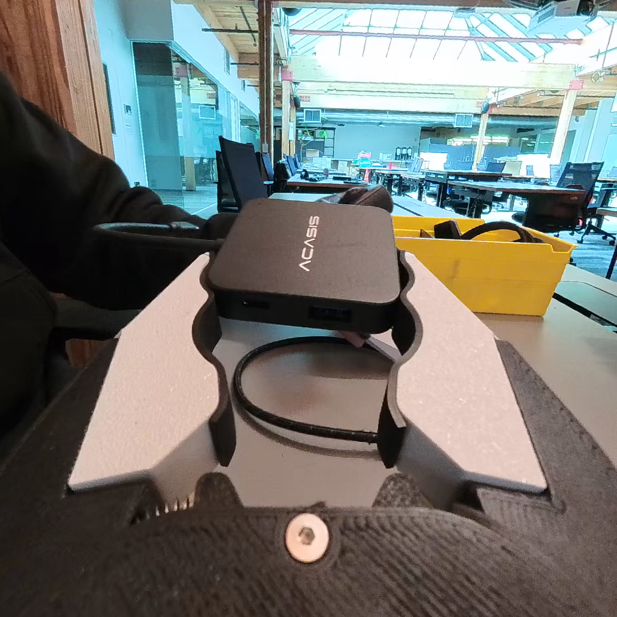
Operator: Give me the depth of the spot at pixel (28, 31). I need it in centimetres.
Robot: 69.2 cm
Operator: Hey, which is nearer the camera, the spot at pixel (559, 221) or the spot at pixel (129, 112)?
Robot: the spot at pixel (559, 221)
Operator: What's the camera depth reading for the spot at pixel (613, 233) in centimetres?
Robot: 476.4 cm
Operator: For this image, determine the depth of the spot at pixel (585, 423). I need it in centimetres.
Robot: 29.7 cm
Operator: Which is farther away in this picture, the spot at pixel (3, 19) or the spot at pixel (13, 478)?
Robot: the spot at pixel (3, 19)
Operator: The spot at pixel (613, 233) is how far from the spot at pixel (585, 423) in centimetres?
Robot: 598.4 cm
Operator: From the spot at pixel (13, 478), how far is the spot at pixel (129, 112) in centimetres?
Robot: 586.0 cm
